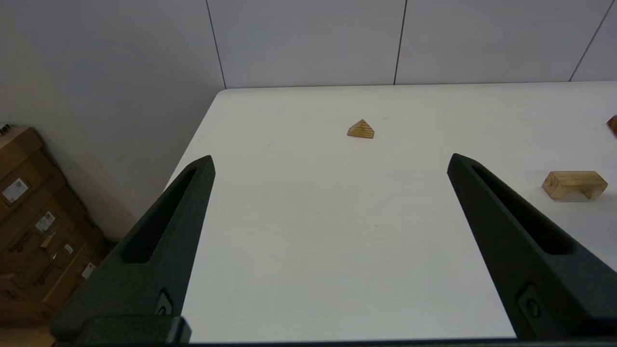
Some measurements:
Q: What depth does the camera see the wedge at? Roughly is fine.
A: 57 cm
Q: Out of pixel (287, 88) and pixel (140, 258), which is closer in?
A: Pixel (140, 258)
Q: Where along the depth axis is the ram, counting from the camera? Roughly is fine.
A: Not found
